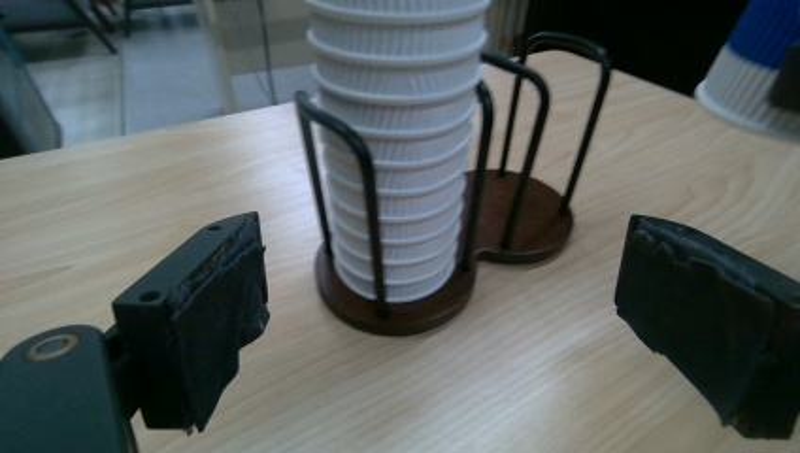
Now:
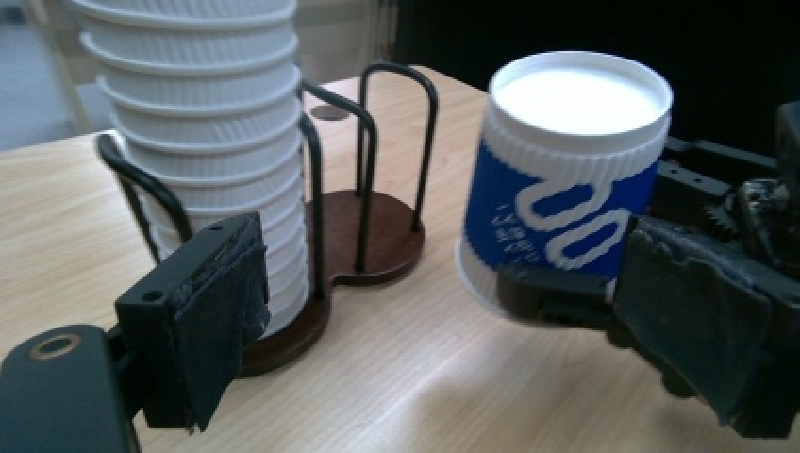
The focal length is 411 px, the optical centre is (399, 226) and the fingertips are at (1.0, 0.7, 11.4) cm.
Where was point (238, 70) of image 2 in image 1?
[442, 20]
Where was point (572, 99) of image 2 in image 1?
out of view
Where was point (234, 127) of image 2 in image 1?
[428, 79]
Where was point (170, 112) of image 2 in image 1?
[373, 61]
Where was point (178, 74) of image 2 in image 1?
[388, 23]
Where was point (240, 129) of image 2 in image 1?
[432, 82]
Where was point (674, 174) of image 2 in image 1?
out of view
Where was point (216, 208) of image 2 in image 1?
[395, 162]
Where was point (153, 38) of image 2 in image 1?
out of view
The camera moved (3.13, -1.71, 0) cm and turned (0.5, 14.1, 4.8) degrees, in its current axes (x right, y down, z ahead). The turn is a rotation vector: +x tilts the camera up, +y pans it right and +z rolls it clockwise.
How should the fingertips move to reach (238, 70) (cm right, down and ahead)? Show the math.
Match in image 1: (442, 20)
Lens distortion: small
Corrected for the turn = (442, 20) rotated by (-0.5, -14.1, -4.8) degrees = (323, 24)
Parallax in x = 323 - 238 = 85 px
Pixels from centre = 323 - 399 = -76 px
Depth = (focal length * move right - pixels from centre * move ahead) / parallax = (411 * 3.13 - (-76) * 0) / 85 = (1286.43 - 0) / 85 = 1286.43 / 85 = 15.1 cm
Right of the camera = (x - centre x) * depth / focal length = (238 - 399) * 15.1 / 411 = -5.9 cm
Down from the camera = (y - centre y) * depth / focal length = (70 - 226) * 15.1 / 411 = -5.7 cm
Offset = (right, down, depth) - fingertips = (-5.9, -5.7, 15.1) - (1.0, 0.7, 11.4) = (-6.9, -6.4, 3.7) cm
Between the fingers? no
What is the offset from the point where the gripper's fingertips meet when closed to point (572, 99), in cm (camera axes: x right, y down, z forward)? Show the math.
Match in image 1: out of view, so can't triangulate
Depth ~ 14.5 cm
Right of the camera = (x - centre x) * depth / focal length = (572 - 399) * 14.5 / 411 = 6.1 cm
Down from the camera = (y - centre y) * depth / focal length = (99 - 226) * 14.5 / 411 = -4.5 cm
Offset = (right, down, depth) - fingertips = (6.1, -4.5, 14.5) - (1.0, 0.7, 11.4) = (5.1, -5.2, 3.1) cm
Between the fingers? no
